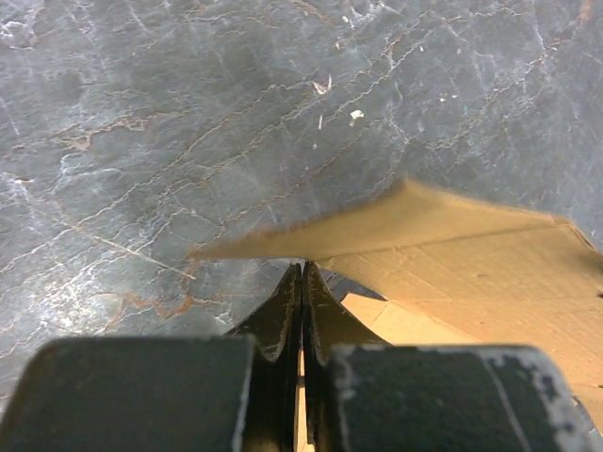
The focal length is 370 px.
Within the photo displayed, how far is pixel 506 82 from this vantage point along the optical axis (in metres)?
0.253

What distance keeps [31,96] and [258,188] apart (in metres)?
0.099

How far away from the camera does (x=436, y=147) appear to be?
230 mm

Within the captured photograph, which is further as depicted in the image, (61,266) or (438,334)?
(438,334)

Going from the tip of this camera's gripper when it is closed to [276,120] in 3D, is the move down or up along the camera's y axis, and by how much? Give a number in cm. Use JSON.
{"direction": "up", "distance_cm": 7.4}

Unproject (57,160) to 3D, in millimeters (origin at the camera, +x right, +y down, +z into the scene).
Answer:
(-102, -27, 150)

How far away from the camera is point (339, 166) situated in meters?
0.203

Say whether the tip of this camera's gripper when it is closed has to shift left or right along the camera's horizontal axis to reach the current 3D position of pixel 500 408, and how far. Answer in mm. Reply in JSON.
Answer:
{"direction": "right", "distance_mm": 19}

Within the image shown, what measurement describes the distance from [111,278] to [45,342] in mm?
35

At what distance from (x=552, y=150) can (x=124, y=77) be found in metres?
0.290

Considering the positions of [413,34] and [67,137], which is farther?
[413,34]

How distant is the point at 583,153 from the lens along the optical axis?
29.3 centimetres

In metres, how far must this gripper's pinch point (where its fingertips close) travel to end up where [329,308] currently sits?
0.052

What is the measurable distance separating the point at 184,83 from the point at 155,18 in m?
0.029

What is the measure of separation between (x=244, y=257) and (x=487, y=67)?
0.204 m

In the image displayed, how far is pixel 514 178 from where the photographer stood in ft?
0.856

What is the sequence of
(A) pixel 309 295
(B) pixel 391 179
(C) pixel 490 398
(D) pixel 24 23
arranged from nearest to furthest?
(C) pixel 490 398 → (A) pixel 309 295 → (D) pixel 24 23 → (B) pixel 391 179

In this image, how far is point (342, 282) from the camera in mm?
204

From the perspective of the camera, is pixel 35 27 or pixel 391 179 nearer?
pixel 35 27

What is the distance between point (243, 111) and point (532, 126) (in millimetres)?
214

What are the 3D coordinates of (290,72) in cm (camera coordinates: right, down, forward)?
(-0.9, -7.9, 18.8)

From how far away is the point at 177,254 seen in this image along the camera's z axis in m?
0.171

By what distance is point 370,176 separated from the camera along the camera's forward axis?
212 mm

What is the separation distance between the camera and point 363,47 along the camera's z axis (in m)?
0.205

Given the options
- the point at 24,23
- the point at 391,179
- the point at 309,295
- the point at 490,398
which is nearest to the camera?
the point at 490,398

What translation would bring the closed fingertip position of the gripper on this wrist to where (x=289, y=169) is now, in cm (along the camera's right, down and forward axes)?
(-0.7, -4.9, 4.2)

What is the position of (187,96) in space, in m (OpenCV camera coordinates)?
(-0.055, -0.060, 0.169)
